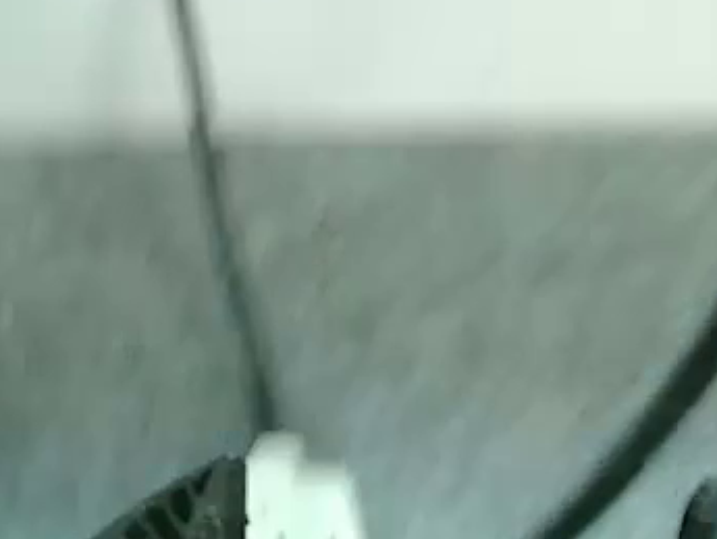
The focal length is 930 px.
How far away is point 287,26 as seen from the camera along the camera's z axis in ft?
0.821

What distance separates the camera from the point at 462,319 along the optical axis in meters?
0.239

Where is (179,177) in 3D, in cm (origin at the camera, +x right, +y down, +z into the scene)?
(-4.9, -2.5, 25.4)

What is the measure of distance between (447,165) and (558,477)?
9.1 centimetres

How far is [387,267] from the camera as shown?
24.5 centimetres

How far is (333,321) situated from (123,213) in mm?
63

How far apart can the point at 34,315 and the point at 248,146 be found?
74 millimetres

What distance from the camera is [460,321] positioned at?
0.784 feet

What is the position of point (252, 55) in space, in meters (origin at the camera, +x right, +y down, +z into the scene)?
(-0.029, -0.059, 0.258)

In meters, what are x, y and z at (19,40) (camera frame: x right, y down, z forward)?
(-0.090, -0.061, 0.251)

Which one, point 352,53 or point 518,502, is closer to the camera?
point 518,502

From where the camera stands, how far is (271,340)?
0.762 ft

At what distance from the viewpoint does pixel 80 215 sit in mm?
245

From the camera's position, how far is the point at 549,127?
274mm

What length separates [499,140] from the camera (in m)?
0.270

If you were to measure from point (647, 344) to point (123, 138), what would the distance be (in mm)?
151

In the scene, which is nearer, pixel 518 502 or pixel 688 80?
pixel 518 502

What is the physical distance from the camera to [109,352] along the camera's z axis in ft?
0.747

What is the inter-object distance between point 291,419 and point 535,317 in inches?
2.68

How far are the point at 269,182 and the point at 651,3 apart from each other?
4.34 inches

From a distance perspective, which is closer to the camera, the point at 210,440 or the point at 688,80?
the point at 210,440
